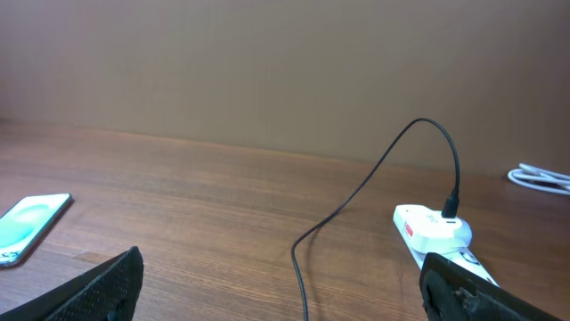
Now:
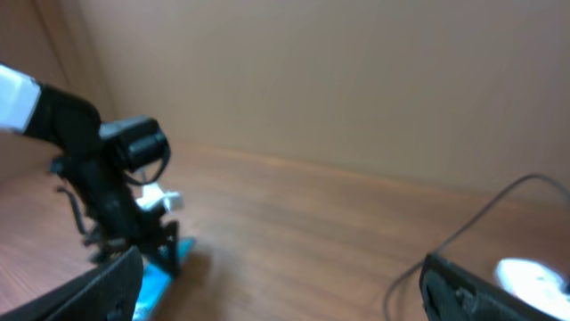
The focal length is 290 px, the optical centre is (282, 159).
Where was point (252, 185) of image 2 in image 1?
[151, 164]
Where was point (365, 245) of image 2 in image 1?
[274, 208]
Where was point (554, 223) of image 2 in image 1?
[433, 180]
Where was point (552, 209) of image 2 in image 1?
[432, 171]
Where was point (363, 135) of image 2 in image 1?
[271, 109]
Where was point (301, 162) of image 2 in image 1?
[209, 143]
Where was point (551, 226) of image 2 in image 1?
[432, 182]
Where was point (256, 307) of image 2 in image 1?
[147, 277]
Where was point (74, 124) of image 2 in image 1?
moved
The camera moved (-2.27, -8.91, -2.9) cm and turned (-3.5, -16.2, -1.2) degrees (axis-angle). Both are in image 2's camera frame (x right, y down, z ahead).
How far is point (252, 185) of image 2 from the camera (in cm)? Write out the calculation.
Match in image 1: (151, 164)
Lens distortion: small
With the camera's turn undone = (151, 164) rotated by (3.5, 16.2, 1.2) degrees = (241, 145)
Disparity in y = 145 - 185 = -40 px
Pixels from centre = 145 - 159 = -14 px
Depth = (focal length * move down - pixels from centre * move ahead) / disparity = (290 * (-8.91) - (-14) * (-2.9)) / (-40) = (-2583.9 - 40.6) / (-40) = -2624.5 / (-40) = 65.6 cm
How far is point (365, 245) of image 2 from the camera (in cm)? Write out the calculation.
Match in image 1: (274, 208)
Lens distortion: small
With the camera's turn undone = (274, 208) rotated by (3.5, 16.2, 1.2) degrees = (356, 192)
Disparity in y = 192 - 245 = -53 px
Pixels from centre = 192 - 159 = 33 px
Depth = (focal length * move down - pixels from centre * move ahead) / disparity = (290 * (-8.91) - 33 * (-2.9)) / (-53) = (-2583.9 - (-95.7)) / (-53) = -2488.2 / (-53) = 46.9 cm
